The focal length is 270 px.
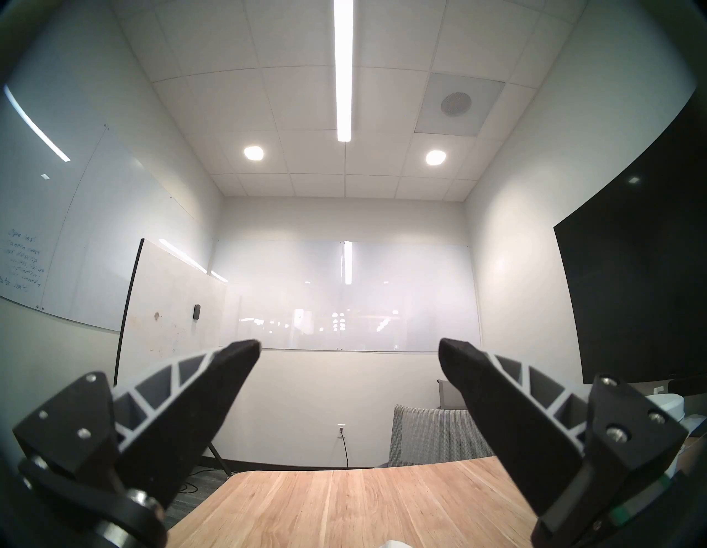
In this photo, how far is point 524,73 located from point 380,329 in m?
2.56

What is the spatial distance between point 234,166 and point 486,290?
3.02m

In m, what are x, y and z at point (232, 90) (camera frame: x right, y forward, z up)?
(-0.955, 1.949, 1.459)

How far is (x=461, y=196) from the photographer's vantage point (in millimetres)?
3260

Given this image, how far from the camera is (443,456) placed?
1.04 m

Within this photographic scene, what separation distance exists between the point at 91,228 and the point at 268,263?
1805 millimetres

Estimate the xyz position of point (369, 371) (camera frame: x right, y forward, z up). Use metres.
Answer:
(0.188, 2.679, -1.006)

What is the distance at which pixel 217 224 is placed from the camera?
321.8 cm

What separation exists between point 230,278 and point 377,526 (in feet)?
9.62

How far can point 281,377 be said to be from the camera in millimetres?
2649

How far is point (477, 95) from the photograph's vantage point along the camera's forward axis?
1.92 m

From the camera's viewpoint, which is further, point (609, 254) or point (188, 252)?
point (188, 252)

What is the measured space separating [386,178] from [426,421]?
99.88 inches

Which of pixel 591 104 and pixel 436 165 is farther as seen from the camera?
pixel 436 165

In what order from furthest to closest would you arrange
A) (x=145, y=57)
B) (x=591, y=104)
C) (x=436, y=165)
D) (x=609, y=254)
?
(x=436, y=165) → (x=145, y=57) → (x=591, y=104) → (x=609, y=254)

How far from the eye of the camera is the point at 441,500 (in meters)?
0.61

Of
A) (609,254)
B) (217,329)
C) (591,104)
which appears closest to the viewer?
(609,254)

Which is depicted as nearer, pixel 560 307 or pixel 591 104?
pixel 591 104

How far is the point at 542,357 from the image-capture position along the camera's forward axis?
1.82m

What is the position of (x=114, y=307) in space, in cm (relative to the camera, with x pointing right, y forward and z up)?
(-165.3, 163.9, -24.5)

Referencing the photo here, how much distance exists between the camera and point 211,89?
6.308 feet

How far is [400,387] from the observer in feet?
8.64

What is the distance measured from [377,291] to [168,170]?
2.37 metres
